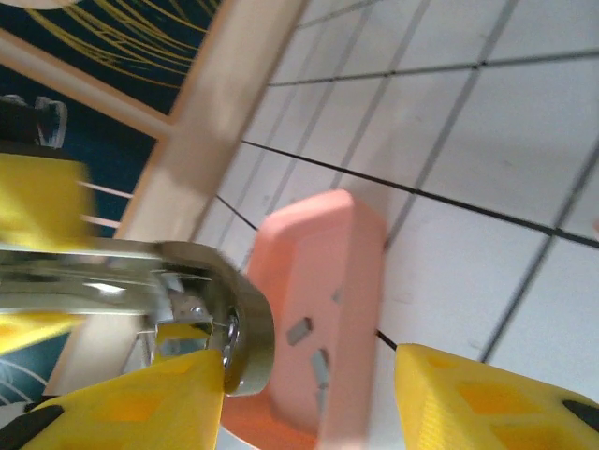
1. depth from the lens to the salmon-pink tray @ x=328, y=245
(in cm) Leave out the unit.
32.8
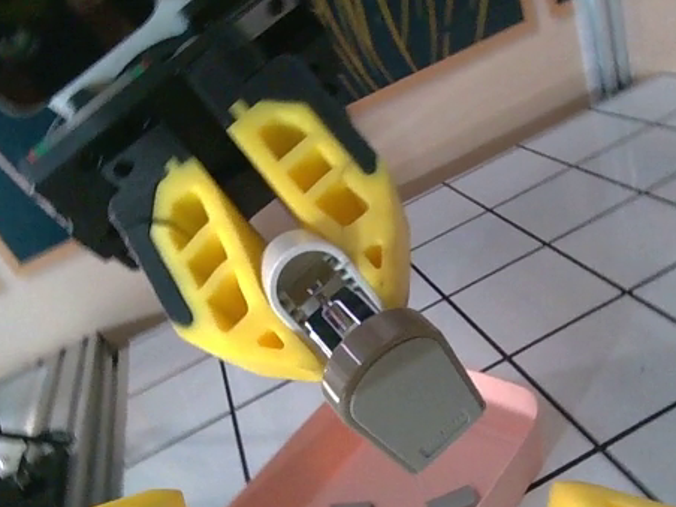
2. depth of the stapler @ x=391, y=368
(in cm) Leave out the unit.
11.4
